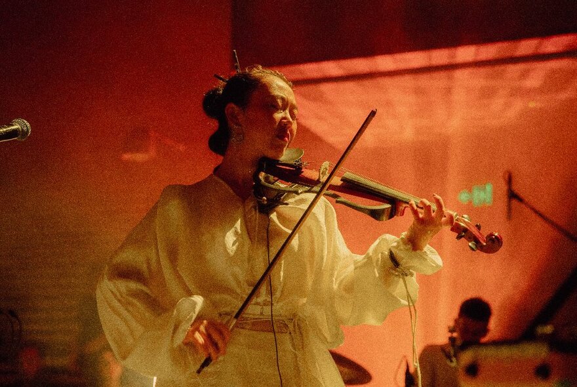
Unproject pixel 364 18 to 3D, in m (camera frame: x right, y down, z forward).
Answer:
(0.38, -0.88, 2.41)

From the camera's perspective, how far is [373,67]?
7.83ft

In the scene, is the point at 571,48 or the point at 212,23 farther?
the point at 212,23

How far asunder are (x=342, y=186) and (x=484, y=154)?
1.07 m

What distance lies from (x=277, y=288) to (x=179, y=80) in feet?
4.86

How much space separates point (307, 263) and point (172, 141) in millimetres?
1277

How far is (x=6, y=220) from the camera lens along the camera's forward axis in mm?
2209

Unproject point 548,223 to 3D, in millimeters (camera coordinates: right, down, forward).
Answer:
(1146, 132, 2119)

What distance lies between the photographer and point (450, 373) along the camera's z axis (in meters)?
2.27

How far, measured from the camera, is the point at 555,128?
2.14m

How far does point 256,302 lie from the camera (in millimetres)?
1363

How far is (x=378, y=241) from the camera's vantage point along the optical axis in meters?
1.38

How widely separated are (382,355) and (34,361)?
5.25ft

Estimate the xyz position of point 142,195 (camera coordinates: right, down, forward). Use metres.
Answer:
(-0.72, 0.01, 2.36)

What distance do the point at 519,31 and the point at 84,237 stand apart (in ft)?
7.31

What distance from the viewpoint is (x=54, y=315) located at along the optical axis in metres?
2.22

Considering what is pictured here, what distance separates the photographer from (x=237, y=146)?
5.20ft

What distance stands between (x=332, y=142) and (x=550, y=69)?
40.7 inches

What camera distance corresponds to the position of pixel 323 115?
8.00 feet

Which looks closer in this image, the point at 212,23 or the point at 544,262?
the point at 544,262
